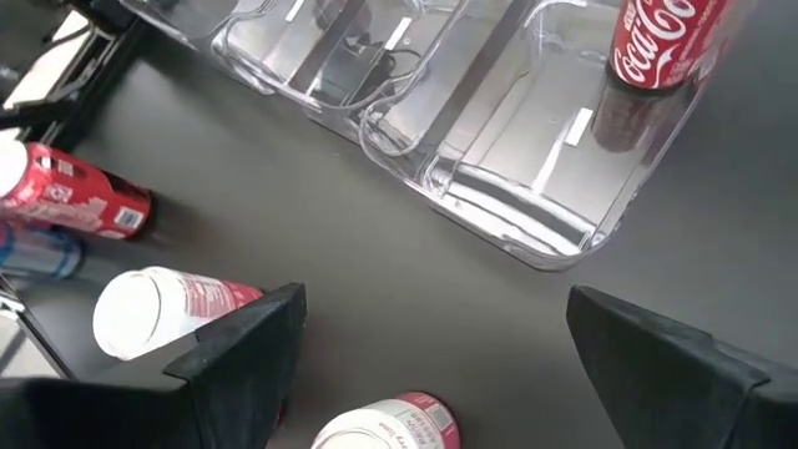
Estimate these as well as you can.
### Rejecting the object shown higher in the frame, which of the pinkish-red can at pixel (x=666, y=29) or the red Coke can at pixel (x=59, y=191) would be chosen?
the red Coke can

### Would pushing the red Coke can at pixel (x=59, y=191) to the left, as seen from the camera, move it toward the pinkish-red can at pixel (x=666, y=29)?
no

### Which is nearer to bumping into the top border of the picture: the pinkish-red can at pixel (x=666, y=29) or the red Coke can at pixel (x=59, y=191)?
the pinkish-red can

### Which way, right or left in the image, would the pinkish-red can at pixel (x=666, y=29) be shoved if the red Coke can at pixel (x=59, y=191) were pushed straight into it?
right

